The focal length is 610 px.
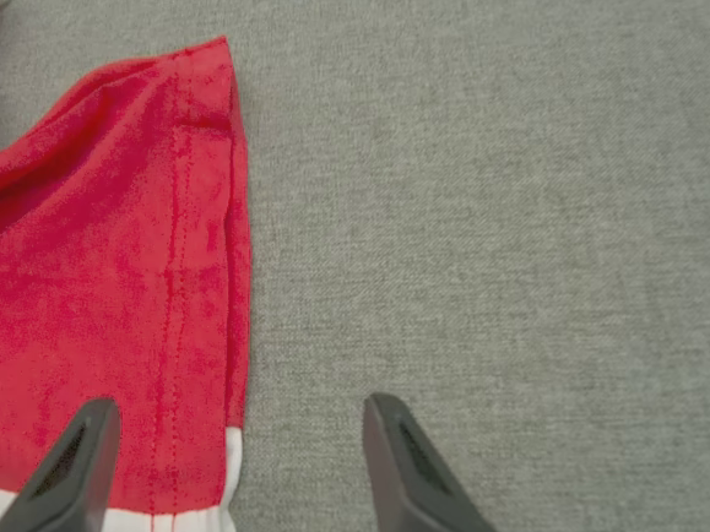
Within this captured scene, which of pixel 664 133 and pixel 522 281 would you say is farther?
pixel 664 133

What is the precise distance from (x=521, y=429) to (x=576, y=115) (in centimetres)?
9.0

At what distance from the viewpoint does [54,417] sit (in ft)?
0.430

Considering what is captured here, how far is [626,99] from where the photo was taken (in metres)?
0.180

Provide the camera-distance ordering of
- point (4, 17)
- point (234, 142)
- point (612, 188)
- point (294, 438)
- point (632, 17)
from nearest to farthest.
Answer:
point (294, 438), point (612, 188), point (234, 142), point (632, 17), point (4, 17)

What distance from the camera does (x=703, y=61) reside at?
0.187 m

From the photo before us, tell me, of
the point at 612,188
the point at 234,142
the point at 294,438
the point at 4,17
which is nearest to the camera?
the point at 294,438

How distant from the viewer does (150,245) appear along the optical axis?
0.161m

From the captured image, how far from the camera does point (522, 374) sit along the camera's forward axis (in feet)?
0.438

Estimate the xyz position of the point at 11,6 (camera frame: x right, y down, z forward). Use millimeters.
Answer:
(-153, -118, 263)

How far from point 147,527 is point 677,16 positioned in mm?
202

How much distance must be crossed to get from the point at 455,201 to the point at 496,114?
0.034m

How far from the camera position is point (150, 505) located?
0.118m

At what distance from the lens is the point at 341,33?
0.216 meters

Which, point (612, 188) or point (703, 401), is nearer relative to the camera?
point (703, 401)

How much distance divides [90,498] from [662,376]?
0.112 meters

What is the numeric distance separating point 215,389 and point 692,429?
0.316ft

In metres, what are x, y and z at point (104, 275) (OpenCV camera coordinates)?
(-0.068, 0.002, 0.156)

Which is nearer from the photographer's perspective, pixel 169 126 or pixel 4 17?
pixel 169 126

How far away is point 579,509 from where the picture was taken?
4.62 inches

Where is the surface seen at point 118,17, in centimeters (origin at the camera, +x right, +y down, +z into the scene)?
(-9.5, -10.0, 24.3)

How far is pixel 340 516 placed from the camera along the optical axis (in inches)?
4.62
